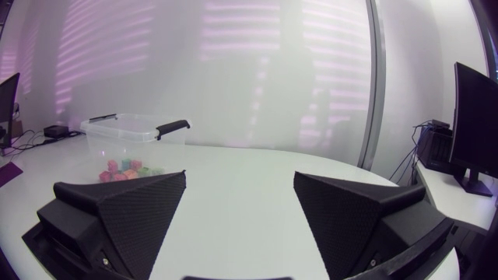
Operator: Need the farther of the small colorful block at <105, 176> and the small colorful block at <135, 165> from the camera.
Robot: the small colorful block at <105, 176>
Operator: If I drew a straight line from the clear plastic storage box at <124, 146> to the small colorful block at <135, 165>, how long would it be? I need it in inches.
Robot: 1.8 inches
